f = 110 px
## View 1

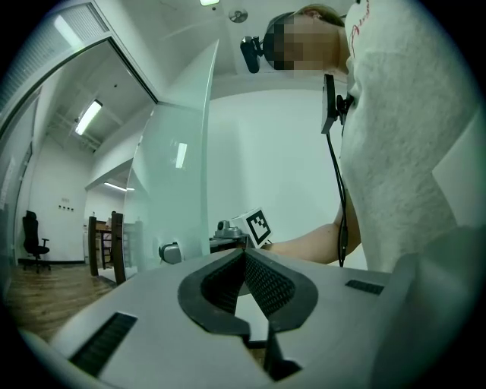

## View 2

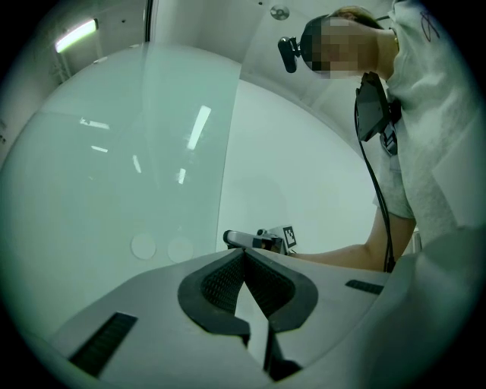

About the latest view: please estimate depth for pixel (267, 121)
Pixel (267, 121) sits about 66.7 cm away.

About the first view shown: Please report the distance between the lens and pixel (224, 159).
I'd say 86.5 cm.

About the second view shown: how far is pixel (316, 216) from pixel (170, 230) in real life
About 67.5 cm.

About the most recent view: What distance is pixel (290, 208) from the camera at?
Roughly 51.0 cm from the viewpoint.

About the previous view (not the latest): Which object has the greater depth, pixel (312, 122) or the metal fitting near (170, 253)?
It's pixel (312, 122).

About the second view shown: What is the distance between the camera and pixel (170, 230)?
It's about 33.1 cm away.

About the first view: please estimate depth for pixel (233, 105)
100.5 cm.

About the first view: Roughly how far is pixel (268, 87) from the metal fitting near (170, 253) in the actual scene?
About 156.8 cm apart.

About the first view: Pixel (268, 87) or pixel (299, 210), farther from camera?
Pixel (268, 87) lies farther out.

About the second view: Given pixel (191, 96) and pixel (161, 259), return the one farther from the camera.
Pixel (191, 96), it's more distant.

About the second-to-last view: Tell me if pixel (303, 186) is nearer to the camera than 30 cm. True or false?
False.

